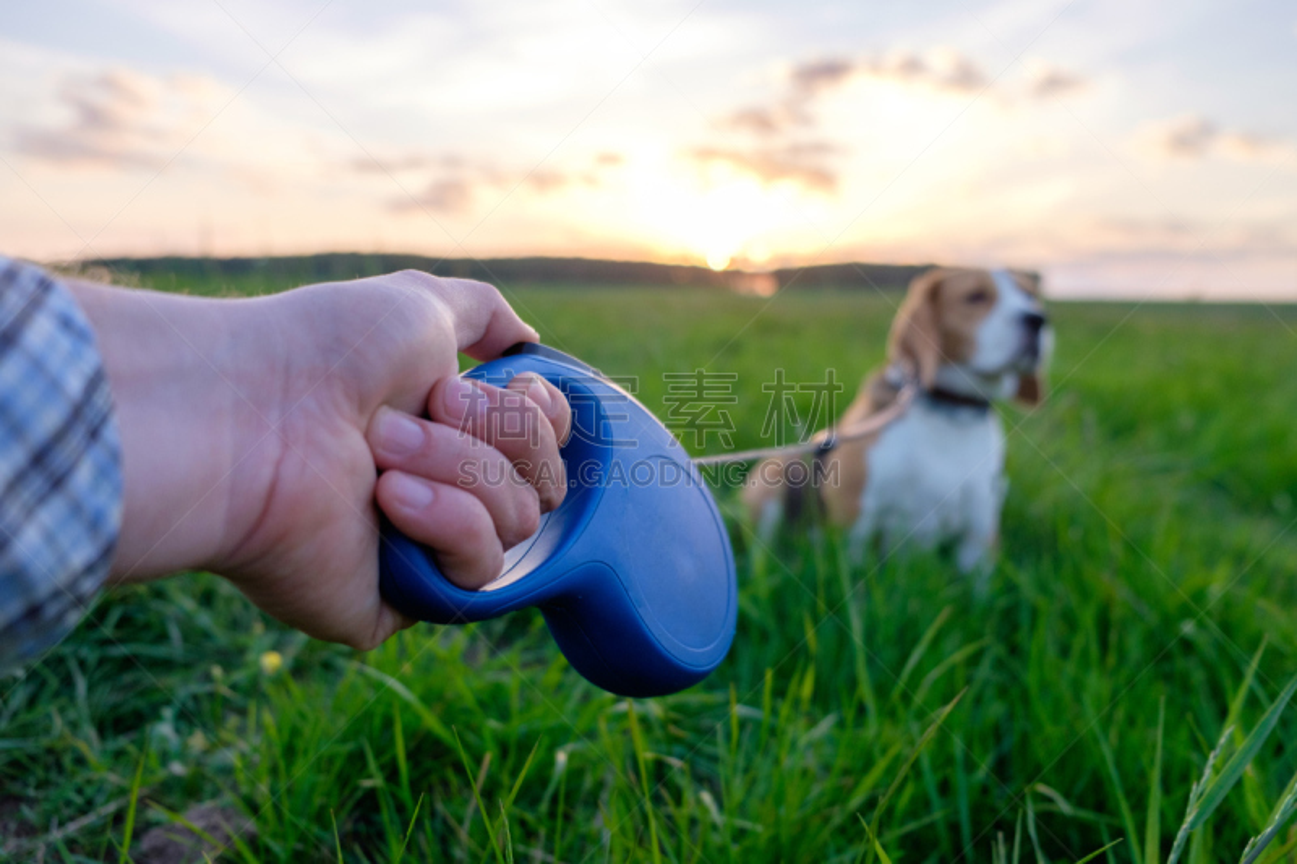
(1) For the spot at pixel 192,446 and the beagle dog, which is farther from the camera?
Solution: the beagle dog
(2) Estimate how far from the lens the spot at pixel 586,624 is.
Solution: roughly 0.536 metres
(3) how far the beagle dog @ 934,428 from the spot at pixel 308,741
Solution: roughly 0.851 metres
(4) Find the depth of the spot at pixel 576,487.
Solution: roughly 0.545 metres
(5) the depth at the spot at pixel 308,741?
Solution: roughly 0.609 metres
